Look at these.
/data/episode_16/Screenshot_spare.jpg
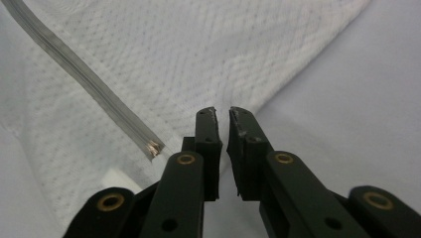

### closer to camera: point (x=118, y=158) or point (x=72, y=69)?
point (x=118, y=158)

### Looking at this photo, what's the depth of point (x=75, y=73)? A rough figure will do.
162 mm

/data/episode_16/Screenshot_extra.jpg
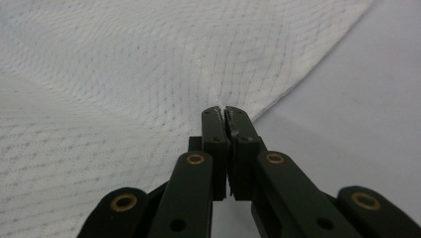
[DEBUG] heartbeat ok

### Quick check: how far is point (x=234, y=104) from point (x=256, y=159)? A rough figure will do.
52 mm

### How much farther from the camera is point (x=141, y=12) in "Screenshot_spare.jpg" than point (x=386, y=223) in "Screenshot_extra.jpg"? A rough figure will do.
118 mm

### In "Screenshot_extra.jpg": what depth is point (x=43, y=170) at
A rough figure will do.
118 mm

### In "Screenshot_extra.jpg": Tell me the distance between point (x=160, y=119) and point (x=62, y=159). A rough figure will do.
59 mm

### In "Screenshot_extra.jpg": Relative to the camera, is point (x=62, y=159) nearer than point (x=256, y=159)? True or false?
false

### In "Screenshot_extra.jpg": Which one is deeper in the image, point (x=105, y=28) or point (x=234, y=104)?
point (x=105, y=28)

